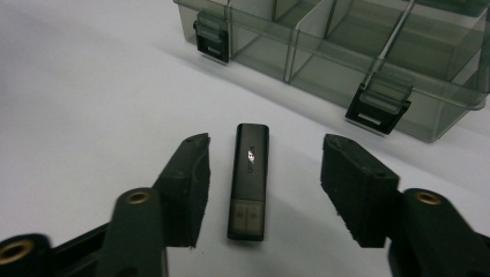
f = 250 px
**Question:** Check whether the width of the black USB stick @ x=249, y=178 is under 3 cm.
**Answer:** Yep

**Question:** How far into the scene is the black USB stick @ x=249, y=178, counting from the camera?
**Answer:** Around 12.0 cm

